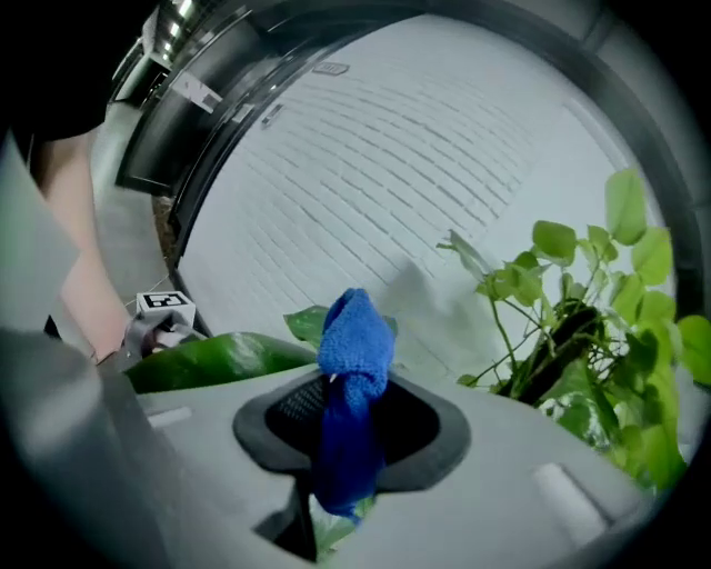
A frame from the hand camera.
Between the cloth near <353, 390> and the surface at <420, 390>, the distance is 0.032 meters.
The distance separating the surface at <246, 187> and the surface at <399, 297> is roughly 0.941 meters.
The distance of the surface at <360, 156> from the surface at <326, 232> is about 0.338 meters.
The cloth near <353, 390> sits 0.074 meters from the camera.
